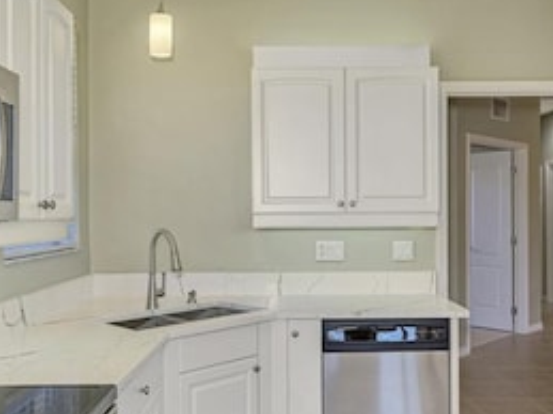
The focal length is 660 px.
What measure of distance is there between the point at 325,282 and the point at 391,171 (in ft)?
2.47

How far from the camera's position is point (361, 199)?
11.4 ft

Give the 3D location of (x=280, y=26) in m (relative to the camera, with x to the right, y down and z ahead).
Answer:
(0.02, -1.02, 3.74)

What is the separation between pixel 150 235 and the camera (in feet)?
12.3

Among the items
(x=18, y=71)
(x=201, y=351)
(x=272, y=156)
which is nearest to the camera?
(x=18, y=71)

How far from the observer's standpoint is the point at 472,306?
24.3ft

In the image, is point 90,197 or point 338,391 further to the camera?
point 90,197

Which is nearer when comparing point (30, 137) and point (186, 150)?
point (30, 137)

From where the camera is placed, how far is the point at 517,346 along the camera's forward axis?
644 centimetres

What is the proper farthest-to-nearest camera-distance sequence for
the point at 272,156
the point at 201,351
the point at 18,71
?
the point at 272,156
the point at 201,351
the point at 18,71

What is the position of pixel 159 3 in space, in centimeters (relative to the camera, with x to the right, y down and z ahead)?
(-66, -115, 370)

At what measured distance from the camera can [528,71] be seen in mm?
3829

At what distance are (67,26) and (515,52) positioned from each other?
252 centimetres

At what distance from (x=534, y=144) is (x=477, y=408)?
3786mm

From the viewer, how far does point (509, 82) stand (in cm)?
382

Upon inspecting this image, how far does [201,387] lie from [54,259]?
0.97 metres

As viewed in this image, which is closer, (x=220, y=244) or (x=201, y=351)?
(x=201, y=351)

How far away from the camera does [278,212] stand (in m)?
3.48

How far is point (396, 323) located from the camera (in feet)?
10.3

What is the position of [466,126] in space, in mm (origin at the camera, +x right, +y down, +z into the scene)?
(1879, -796, 6597)

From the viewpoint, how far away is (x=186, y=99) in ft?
12.3

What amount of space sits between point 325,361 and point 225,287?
0.83 meters

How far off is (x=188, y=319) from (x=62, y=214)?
0.89 metres
